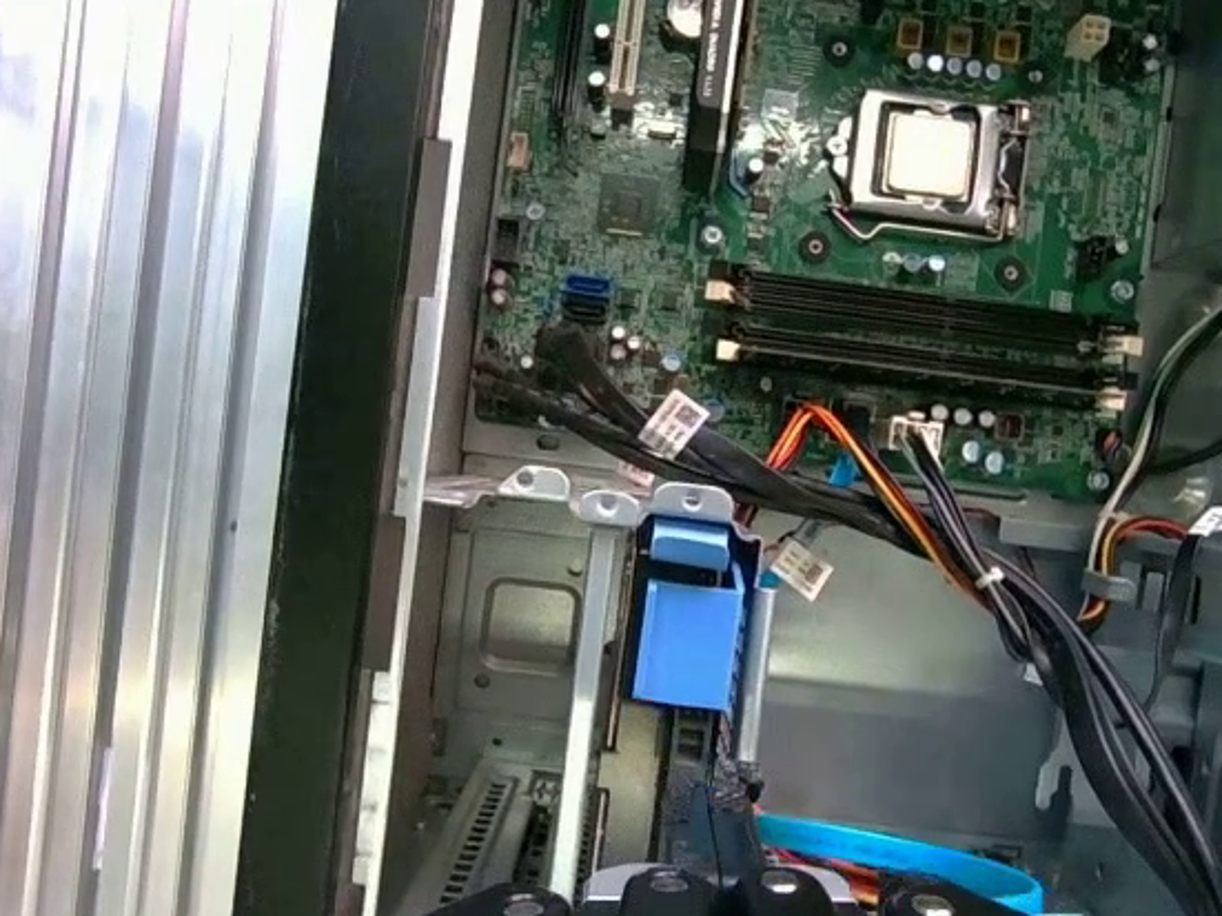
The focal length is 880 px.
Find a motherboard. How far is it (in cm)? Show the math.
Position in the image: (834, 169)
Endpoints: (506, 147), (1150, 220)
Size in pixels = √((1150 - 506)² + (220 - 147)²) = 648 px
Actual size ≈ 24.5 cm
Depth = focal length × actual size / size in pixels = 880 × 24.5 / 648 = 33.3 cm
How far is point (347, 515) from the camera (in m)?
0.171
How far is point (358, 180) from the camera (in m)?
0.169
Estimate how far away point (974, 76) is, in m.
0.324
